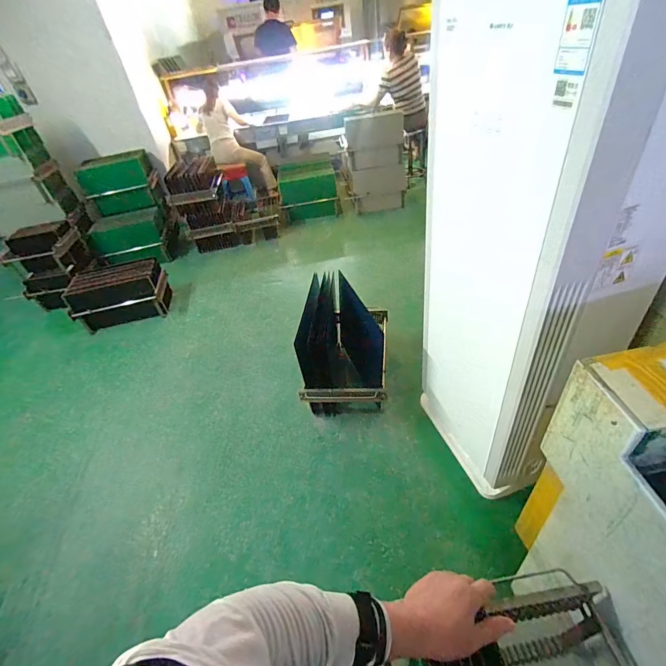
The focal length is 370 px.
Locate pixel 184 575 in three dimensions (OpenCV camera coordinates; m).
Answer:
(-0.589, 0.962, 1.455)

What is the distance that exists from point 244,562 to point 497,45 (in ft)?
5.815

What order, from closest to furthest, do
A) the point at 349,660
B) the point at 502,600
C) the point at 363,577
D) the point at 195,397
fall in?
the point at 349,660
the point at 502,600
the point at 363,577
the point at 195,397

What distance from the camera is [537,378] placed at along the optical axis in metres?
1.023

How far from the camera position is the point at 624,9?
0.523 m

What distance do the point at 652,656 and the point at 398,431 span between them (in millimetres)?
1276

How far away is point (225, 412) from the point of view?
2.030 meters

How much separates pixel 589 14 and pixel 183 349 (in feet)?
8.099

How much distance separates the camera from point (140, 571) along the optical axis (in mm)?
1503

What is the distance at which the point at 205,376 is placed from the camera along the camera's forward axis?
225.8 centimetres

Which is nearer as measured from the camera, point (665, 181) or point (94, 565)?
point (665, 181)

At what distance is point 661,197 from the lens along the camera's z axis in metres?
0.727

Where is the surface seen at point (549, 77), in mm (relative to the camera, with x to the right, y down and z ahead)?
(395, -464, 665)

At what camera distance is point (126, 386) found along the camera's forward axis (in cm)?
229.8

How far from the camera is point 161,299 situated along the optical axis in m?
2.669

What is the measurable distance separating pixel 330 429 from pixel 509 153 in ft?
4.645

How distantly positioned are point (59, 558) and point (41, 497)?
0.395 metres

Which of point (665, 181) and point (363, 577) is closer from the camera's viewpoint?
point (665, 181)

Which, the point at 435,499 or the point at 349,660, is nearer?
the point at 349,660

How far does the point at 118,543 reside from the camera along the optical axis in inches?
62.77

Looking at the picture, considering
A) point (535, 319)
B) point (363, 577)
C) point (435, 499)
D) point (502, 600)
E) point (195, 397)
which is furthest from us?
point (195, 397)

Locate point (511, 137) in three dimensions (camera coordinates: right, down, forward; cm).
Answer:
(39.7, -43.3, 81.1)

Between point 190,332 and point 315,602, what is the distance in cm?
245.1
